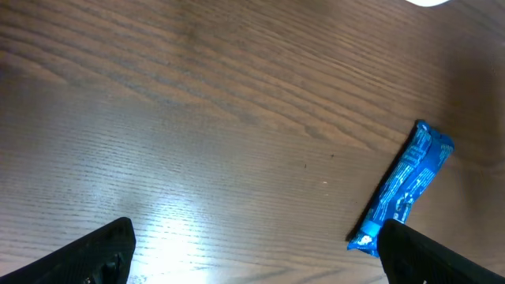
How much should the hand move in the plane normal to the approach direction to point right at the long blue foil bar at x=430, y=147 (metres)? You'd move 0.233 meters to the right and 0.081 meters down.
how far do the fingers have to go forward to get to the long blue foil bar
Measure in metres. Approximately 0.230 meters.
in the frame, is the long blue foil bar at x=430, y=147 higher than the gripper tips Yes.
